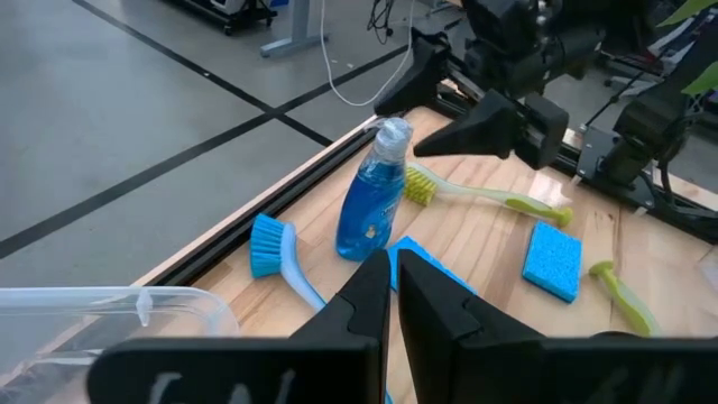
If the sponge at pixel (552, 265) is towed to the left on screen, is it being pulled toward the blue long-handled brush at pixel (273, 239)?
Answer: yes
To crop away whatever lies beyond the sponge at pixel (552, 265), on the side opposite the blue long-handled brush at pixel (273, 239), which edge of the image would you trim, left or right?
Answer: right
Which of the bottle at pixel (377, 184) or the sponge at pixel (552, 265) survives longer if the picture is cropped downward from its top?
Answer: the sponge
